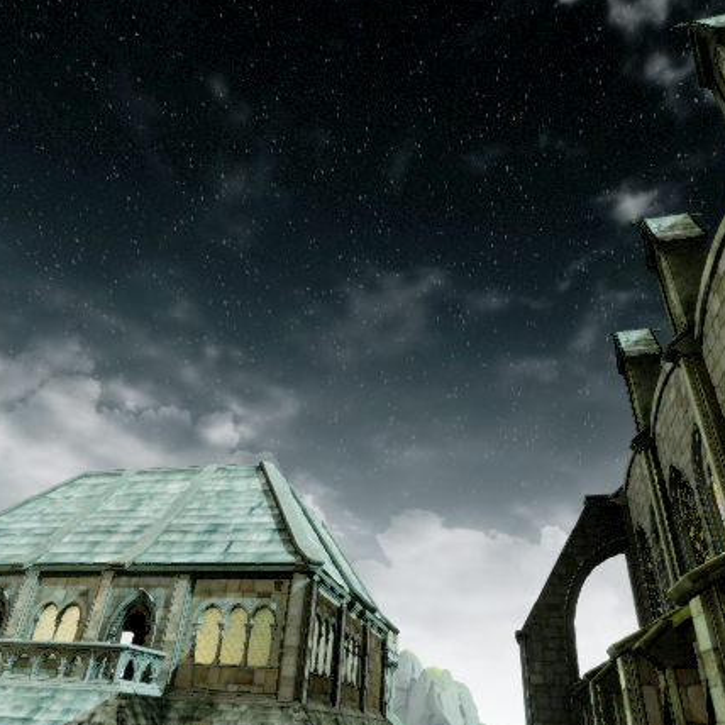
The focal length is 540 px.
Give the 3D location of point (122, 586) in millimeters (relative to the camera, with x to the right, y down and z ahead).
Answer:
(-8719, 8215, 19106)

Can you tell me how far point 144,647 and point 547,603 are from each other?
1596 cm

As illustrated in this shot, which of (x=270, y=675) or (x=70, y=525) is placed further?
(x=70, y=525)

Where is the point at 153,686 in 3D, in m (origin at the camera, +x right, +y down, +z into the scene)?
(-6.63, 10.30, 16.42)

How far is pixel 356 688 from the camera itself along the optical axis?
2209 cm

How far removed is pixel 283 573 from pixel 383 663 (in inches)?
501

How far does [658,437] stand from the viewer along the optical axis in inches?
756

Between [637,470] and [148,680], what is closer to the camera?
[148,680]

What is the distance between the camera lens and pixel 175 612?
18066mm

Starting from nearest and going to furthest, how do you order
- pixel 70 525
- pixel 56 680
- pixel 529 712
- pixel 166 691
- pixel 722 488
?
1. pixel 722 488
2. pixel 56 680
3. pixel 166 691
4. pixel 529 712
5. pixel 70 525

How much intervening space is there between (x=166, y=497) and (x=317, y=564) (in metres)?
9.65

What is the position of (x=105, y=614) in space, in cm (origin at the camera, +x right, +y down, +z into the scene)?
(-914, 901, 1864)

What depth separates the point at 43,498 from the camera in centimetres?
2593

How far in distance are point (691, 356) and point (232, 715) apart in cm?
1671

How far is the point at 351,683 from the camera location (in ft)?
70.6

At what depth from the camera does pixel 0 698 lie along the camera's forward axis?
49.4 ft

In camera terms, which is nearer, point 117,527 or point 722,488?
point 722,488

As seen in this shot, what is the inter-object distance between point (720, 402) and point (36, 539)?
25.4m

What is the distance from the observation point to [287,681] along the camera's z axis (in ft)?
52.4

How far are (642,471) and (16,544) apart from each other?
2603cm

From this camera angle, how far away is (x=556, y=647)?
21374mm

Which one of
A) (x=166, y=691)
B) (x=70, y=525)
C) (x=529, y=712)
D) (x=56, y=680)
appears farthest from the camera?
(x=70, y=525)

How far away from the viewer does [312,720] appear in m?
15.6
